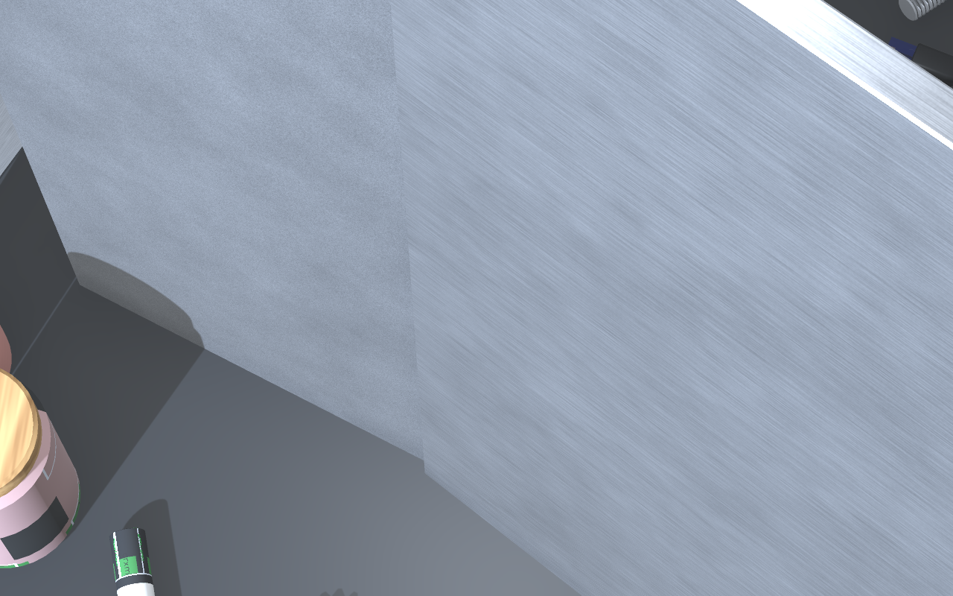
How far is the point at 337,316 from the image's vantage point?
1098mm

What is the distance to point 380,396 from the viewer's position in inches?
46.18

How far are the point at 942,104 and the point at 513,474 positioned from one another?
541mm

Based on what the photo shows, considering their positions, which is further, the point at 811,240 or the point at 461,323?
the point at 461,323

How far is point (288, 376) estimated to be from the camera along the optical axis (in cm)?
122.3

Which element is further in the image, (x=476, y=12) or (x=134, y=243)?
(x=134, y=243)

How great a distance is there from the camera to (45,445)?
113.2cm

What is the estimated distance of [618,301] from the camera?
838 millimetres

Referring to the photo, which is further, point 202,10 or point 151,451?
point 151,451

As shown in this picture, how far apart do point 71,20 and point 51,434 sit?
266 millimetres

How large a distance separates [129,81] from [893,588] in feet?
1.195

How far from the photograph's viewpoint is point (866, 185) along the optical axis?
0.640 metres

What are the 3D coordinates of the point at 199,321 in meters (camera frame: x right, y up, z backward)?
(-0.142, -0.012, -1.217)

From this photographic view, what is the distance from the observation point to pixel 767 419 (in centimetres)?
82.8

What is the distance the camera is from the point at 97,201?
1127mm

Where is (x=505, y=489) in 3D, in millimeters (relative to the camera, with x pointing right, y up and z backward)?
(14, -92, -1143)

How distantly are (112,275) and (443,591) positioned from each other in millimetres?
234
